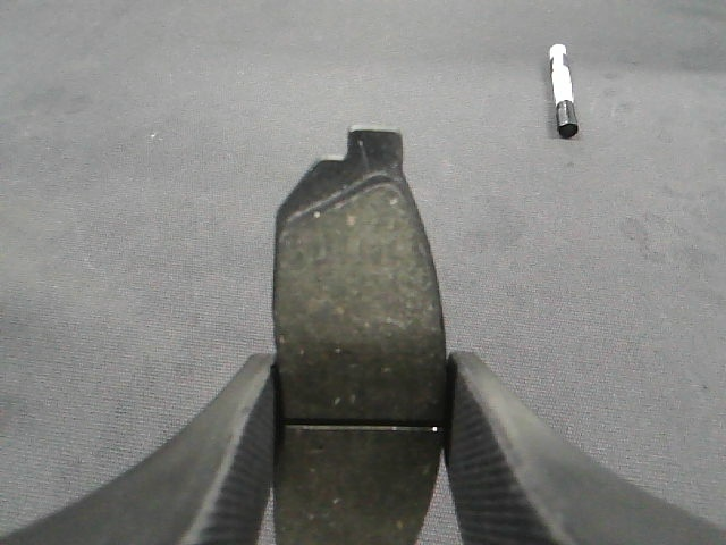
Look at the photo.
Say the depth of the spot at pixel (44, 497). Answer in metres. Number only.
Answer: 0.321
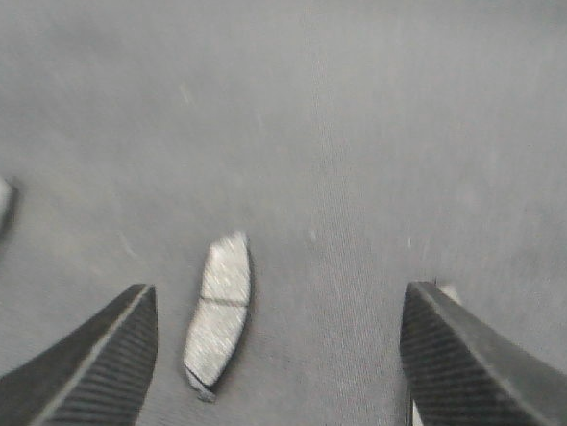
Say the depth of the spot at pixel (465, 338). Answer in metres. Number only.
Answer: 0.090
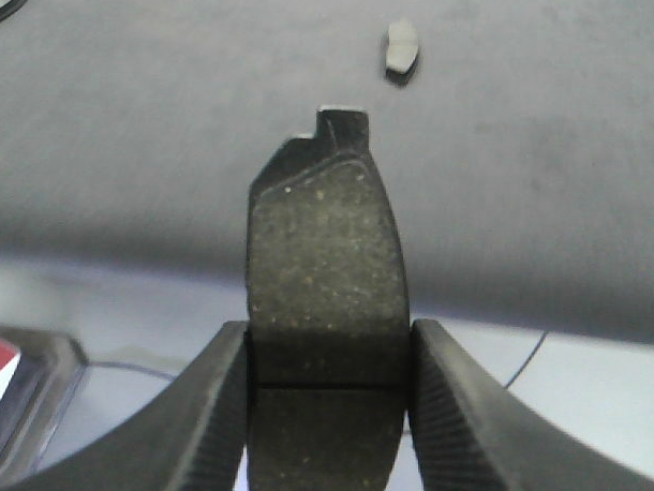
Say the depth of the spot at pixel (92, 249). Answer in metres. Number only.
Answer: 0.454
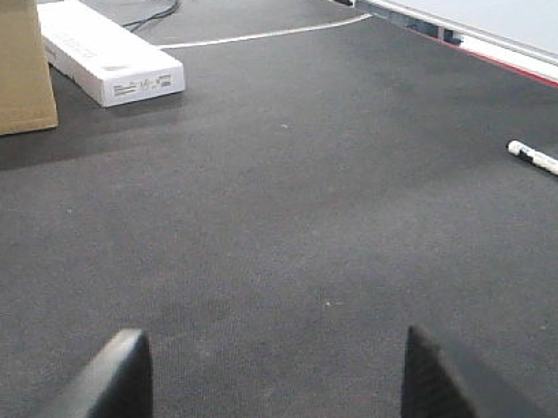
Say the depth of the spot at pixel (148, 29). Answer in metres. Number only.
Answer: 1.464
